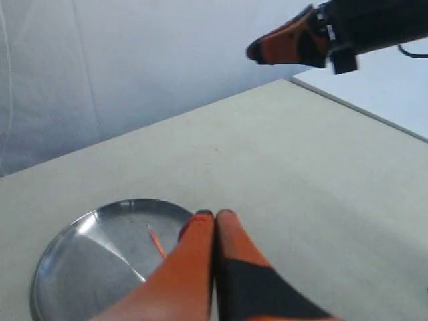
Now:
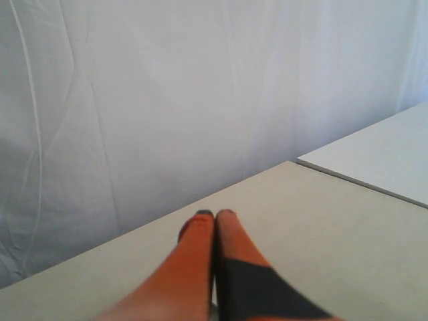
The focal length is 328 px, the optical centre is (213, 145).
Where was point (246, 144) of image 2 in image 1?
[240, 56]
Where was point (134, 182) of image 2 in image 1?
[116, 87]
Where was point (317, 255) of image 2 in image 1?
[301, 175]
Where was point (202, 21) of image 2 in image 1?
out of view
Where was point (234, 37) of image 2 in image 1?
out of view
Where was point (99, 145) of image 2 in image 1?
[75, 40]
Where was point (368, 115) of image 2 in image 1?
hidden
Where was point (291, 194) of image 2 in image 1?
[281, 113]
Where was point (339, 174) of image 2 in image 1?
[334, 97]
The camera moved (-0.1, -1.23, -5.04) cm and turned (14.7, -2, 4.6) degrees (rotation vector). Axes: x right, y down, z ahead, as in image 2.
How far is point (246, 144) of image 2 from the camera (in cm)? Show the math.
In image 1: (240, 56)
Lens distortion: small
Without the rotation = (240, 56) rotated by (-14.7, 2, -4.6) degrees = (247, 140)
Disparity in y = 140 − 144 = -4 px, too small to triangulate
Depth ≈ 109.0 cm
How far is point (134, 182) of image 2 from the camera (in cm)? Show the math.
In image 1: (116, 87)
Lens distortion: small
Without the rotation = (116, 87) rotated by (-14.7, 2, -4.6) degrees = (128, 179)
Disparity in x = 128 − 134 = -6 px, too small to triangulate
Depth ≈ 88.6 cm
